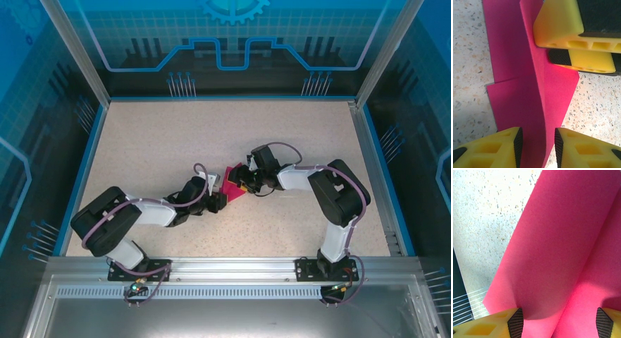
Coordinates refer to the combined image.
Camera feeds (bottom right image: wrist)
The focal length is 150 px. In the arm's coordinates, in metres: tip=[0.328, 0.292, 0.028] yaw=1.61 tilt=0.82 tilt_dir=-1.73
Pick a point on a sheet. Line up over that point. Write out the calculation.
Sheet: pixel (561, 244)
Where the gripper would land: (565, 311)
Offset right in the picture ~ 0.001 m
Offset up in the picture ~ 0.046 m
Picture right, in the arm's axes = (cos(yaw), sin(yaw)) = (cos(1.61), sin(1.61)) = (-0.039, 0.999)
Picture up, in the arm's axes = (-sin(yaw), cos(yaw)) = (-0.999, -0.039)
Move = offset right * picture right + offset up * picture up = 0.001 * (-0.039, 0.999) + 0.046 * (-0.999, -0.039) = (-0.046, -0.001) m
New position = tip + move = (0.328, 0.292) + (-0.046, -0.001) = (0.282, 0.291) m
Distance to move = sqrt((-0.046)**2 + (-0.001)**2) = 0.046 m
Lined up before moving (within 0.02 m)? 0.046 >= 0.02, so no
